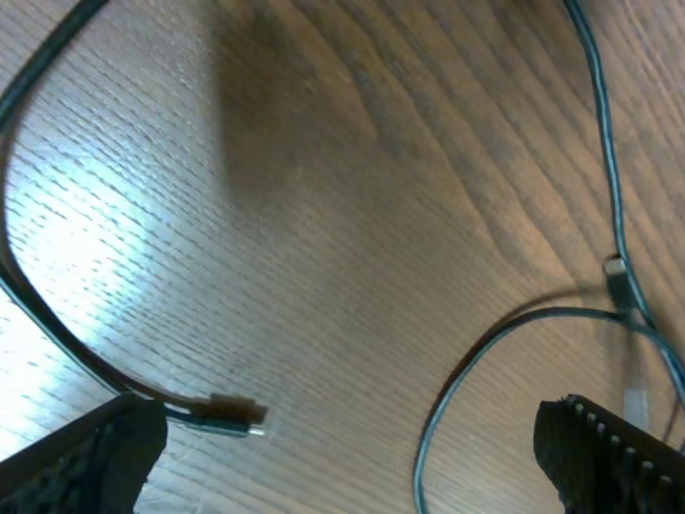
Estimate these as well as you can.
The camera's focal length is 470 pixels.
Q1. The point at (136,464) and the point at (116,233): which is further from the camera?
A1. point at (116,233)

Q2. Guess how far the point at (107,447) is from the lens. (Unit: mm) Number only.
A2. 82

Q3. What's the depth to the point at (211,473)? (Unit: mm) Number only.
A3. 217

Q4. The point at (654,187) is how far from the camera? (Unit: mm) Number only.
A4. 216

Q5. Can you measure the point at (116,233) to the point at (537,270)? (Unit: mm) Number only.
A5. 181

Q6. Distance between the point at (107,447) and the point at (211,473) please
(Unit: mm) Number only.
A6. 152

